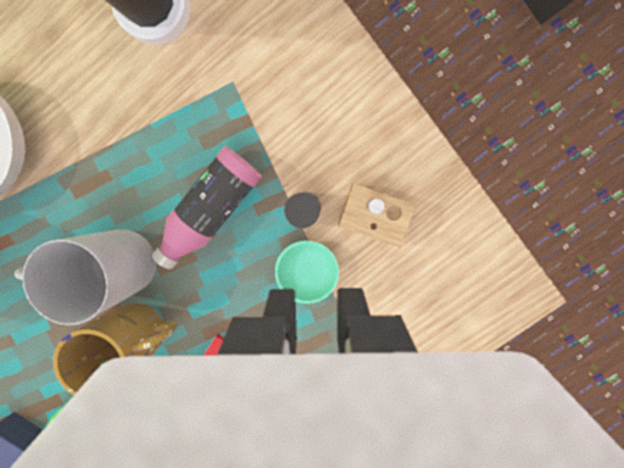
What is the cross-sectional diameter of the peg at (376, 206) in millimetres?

16

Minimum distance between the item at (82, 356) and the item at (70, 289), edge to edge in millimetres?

10

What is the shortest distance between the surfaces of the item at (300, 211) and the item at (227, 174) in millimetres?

44

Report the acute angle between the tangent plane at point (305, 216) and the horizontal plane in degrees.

0

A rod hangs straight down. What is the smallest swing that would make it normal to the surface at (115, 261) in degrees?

89

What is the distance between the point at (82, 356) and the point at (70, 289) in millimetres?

84

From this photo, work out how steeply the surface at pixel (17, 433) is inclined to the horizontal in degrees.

90

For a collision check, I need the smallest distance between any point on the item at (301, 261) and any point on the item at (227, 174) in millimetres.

79

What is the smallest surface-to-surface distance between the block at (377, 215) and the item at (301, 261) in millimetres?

32

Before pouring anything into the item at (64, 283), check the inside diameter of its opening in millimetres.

90

